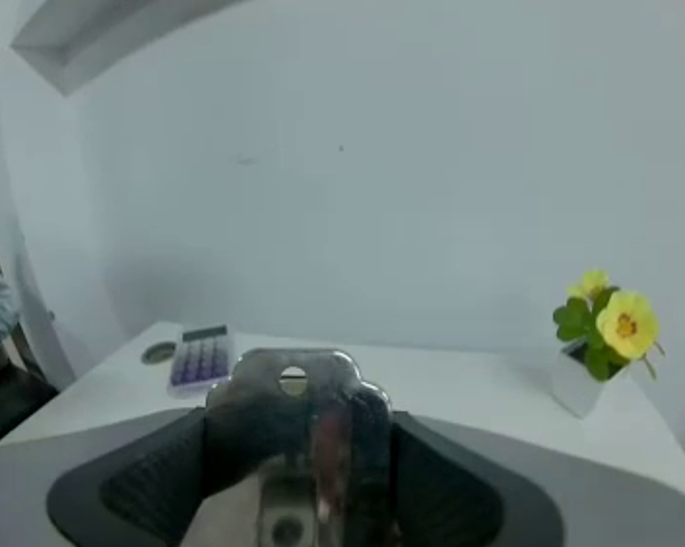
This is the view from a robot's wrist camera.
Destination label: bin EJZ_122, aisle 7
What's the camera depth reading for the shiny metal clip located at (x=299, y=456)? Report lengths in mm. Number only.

83

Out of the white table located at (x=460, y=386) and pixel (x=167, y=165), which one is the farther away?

pixel (x=167, y=165)

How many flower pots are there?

There is one flower pot.

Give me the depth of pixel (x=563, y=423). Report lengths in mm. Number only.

272

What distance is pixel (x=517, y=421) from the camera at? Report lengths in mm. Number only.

288

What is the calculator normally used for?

It is used for doing arithmetic.

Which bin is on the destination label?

The bin is EJZ_122.

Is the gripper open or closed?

Partly open, around a metal object.

